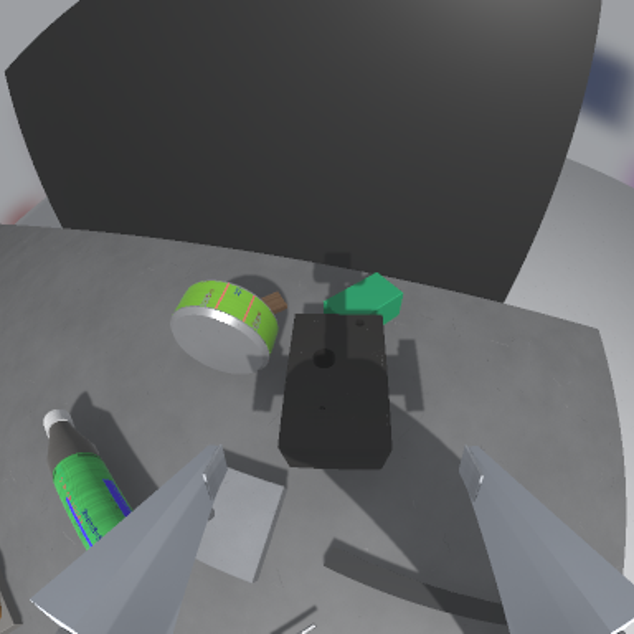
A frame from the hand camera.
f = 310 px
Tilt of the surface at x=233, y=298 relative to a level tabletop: 26 deg
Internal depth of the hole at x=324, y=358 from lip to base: 2.2 cm
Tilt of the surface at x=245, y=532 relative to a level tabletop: 0 deg
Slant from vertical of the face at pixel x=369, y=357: 90 deg
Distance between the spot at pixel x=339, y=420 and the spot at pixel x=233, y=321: 9.5 cm
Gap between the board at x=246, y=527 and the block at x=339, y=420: 1.7 cm
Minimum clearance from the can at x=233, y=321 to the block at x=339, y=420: 1.5 cm
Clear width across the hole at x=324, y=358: 1.6 cm
